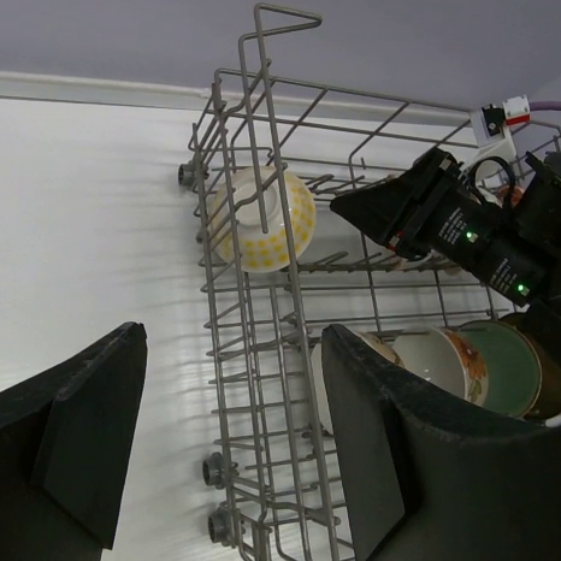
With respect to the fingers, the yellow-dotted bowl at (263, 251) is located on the right.
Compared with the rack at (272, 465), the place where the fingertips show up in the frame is higher.
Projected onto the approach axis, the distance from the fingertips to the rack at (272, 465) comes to 7.7 cm.
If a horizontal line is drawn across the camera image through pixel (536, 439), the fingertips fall above it.
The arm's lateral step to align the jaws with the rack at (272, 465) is 2.6 cm to the right.
